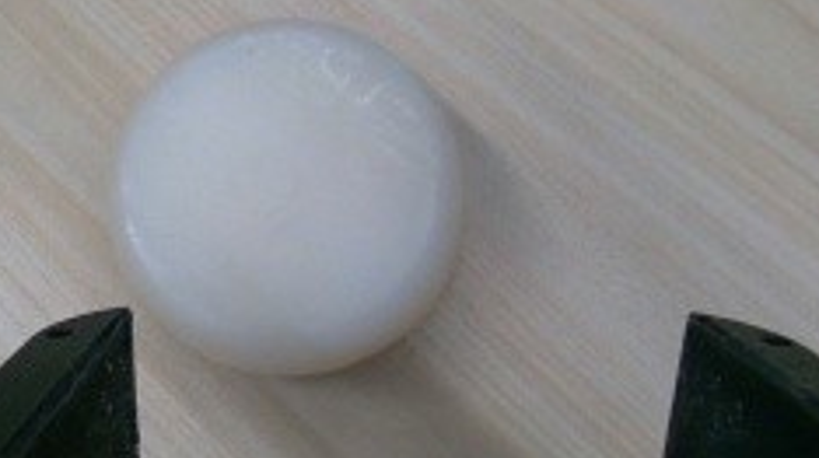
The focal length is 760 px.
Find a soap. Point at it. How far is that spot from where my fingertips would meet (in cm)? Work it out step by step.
Where the fingertips would meet: pixel (387, 341), depth ≈ 11.2 cm
Soap: pixel (288, 197), depth ≈ 13.3 cm
Ahead = object depth - fingertip depth = 13.3 - 11.2 = 2.1 cm
Right of the fingertips ≈ -1.6 cm
Down from the fingertips ≈ -2.4 cm
Total distance = sqrt(ahead^2 + right^2 + down^2) = sqrt(2.1^2 + (-1.6)^2 + (-2.4)^2) = 3.6 cm
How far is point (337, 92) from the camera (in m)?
0.136
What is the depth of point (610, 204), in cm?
16.5
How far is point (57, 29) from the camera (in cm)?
17.6
